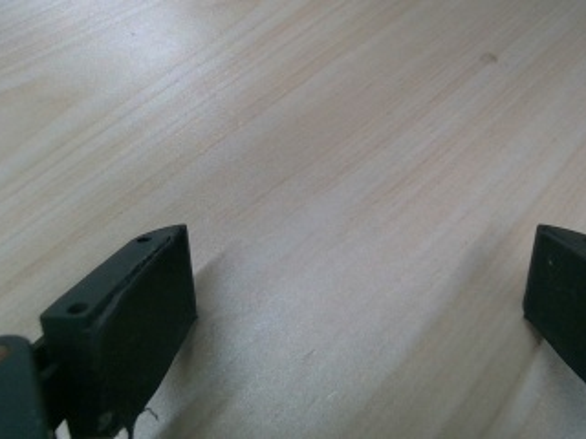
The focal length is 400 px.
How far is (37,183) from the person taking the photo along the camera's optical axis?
0.135 meters

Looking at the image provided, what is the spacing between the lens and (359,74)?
151mm

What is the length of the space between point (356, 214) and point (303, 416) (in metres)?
0.060

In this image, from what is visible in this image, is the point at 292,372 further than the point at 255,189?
No

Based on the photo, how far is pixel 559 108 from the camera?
14.0 cm

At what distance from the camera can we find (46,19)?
0.569ft

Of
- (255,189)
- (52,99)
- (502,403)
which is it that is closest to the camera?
(502,403)

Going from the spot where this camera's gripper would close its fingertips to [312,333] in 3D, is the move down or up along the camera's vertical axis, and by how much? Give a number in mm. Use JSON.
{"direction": "down", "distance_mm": 24}

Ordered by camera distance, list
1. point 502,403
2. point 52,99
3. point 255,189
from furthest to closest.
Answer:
point 52,99 → point 255,189 → point 502,403

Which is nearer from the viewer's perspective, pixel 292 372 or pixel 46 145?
pixel 292 372

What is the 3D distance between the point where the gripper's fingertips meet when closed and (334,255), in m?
0.009

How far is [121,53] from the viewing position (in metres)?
0.161

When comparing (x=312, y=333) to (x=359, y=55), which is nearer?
(x=312, y=333)

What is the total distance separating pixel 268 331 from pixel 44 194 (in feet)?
0.282

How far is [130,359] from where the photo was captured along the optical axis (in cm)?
7.0

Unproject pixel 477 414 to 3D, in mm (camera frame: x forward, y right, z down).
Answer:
(95, 46, 49)

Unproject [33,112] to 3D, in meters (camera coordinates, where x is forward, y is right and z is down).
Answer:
(0.149, -0.093, -0.039)

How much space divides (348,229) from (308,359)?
0.041 metres

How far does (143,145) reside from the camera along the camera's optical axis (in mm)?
140

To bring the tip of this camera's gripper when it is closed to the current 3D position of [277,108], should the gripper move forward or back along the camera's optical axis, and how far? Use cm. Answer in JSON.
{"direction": "forward", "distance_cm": 3.2}

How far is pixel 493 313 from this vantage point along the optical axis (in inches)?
4.24

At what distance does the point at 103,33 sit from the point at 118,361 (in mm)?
149

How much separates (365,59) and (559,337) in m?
0.118

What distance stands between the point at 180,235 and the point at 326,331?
48mm

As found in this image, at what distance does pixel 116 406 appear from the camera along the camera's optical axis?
0.217ft

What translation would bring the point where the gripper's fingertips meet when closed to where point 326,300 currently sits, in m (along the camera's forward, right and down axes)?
(0.001, -0.008, 0.016)

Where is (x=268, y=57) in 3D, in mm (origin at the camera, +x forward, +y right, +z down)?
(156, -9, -63)
